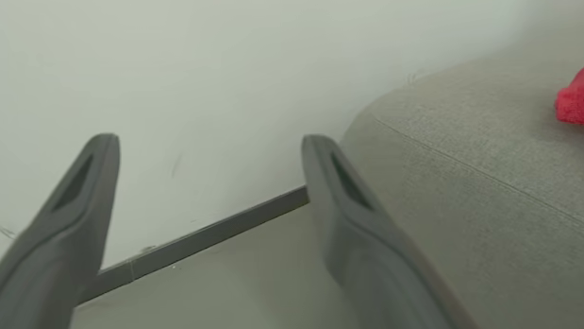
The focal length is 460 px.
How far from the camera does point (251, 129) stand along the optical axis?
834mm

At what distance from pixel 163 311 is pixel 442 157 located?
19.56 inches

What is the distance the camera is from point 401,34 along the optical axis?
3.158ft

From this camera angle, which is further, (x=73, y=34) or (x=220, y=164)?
(x=220, y=164)

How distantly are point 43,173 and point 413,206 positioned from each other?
49.2 cm

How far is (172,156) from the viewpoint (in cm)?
75.6

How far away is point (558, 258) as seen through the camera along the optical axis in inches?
17.81

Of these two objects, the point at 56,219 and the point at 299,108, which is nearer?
the point at 56,219

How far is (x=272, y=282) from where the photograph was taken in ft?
2.714

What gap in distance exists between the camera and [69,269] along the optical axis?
76 mm

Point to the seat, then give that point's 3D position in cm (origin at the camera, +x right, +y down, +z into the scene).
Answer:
(559, 247), at (22.9, 6.9, 45.3)

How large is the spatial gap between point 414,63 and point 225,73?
1.563ft

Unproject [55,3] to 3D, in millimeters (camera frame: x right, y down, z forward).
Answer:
(-300, -201, 531)

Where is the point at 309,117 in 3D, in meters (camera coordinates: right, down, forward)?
(0.033, -0.090, 0.913)

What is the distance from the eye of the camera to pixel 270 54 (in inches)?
30.76

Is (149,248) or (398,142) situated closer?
(398,142)

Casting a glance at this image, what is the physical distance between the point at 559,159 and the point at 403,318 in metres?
0.479

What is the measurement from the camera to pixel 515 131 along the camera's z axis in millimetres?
524
